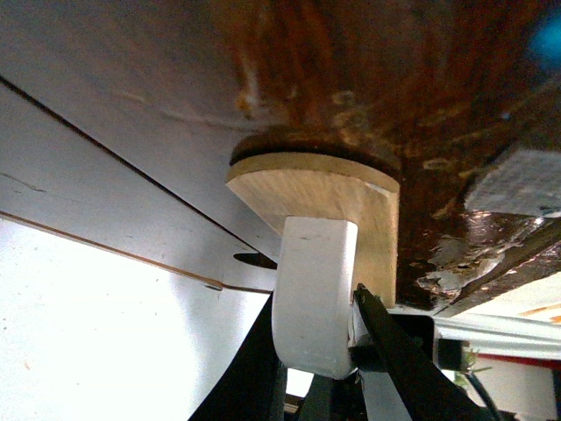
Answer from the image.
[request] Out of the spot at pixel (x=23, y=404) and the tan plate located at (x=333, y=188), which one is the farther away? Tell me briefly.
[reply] The spot at pixel (x=23, y=404).
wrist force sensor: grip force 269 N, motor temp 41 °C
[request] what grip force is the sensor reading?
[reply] 269 N
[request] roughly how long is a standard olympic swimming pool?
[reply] An Olympic swimming pool is 50 metres long.
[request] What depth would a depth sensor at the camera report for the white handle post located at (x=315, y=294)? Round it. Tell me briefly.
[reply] 0.07 meters, roughly.
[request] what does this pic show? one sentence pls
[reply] A close-up of a black gripper with a white block at its tip, next to a tan curved-edge piece, a shiny dark brown surface and pale panels.
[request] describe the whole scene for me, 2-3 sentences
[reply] A black gripper reaches in from the bottom, with a white rounded block at its tip in front of a tan, wood-like piece with a curved edge. Behind it is a dark brown, glossy, worn-looking surface, with pale grey-white panels on the left. A greyish block-like shape sits at the right edge.
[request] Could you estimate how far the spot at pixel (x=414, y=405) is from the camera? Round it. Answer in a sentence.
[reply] The camera is 0.06 meters from the spot at pixel (x=414, y=405).
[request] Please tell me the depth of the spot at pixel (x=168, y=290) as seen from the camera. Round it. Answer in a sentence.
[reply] The spot at pixel (x=168, y=290) sits about 0.27 meters away.
